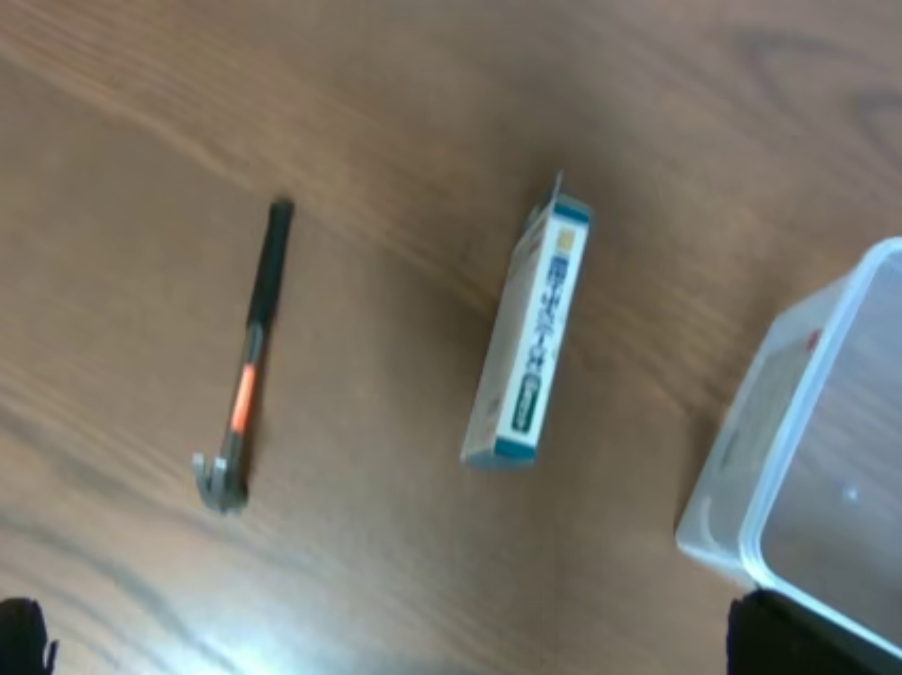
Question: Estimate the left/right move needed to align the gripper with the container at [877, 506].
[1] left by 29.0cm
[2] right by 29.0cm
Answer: 2

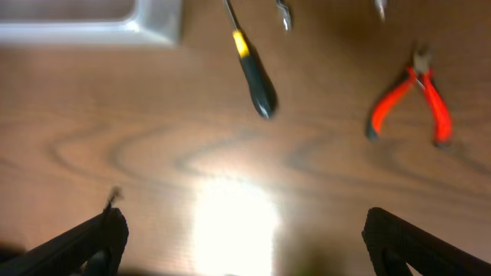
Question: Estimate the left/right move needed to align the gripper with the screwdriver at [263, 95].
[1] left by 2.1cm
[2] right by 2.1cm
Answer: 2

